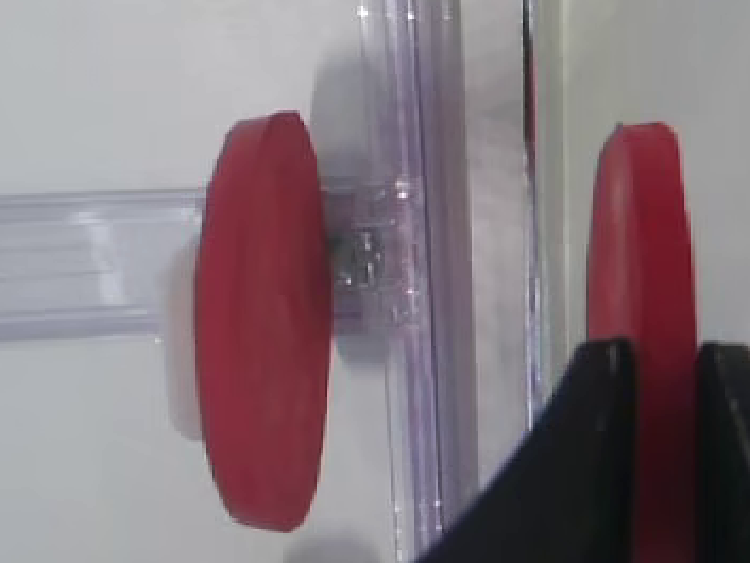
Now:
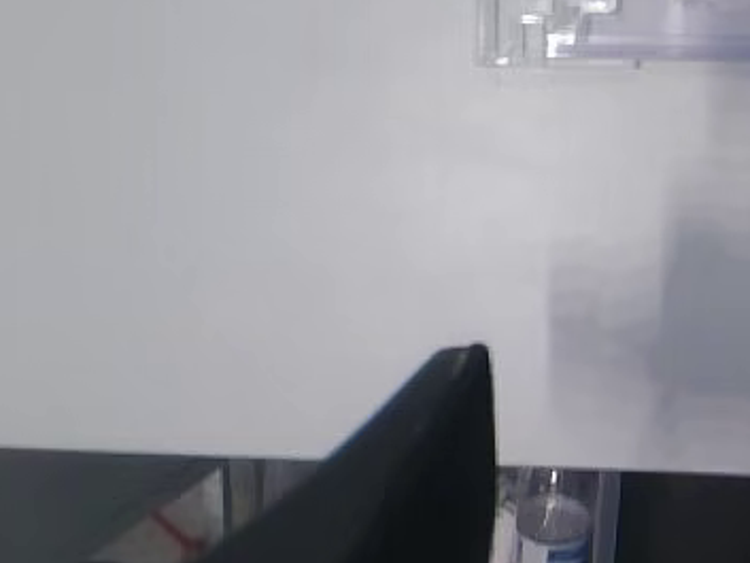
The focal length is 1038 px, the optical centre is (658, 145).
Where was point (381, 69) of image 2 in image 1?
out of view
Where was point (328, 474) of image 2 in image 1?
on the gripper
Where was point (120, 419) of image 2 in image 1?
out of view
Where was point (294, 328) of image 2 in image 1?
out of view
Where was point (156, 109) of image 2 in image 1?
out of view
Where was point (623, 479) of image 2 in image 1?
out of view
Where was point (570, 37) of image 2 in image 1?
out of view
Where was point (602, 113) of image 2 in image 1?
out of view
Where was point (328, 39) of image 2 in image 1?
out of view
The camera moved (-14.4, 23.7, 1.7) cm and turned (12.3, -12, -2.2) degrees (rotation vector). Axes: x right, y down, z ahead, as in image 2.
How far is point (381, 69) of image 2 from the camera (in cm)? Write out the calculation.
Same point in image 1: out of view, so can't triangulate
Depth by eye ≈ 24.5 cm
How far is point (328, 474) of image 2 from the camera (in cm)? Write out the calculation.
Same point in image 1: it moves with the camera, so can't triangulate
Depth by eye ≈ 8.7 cm
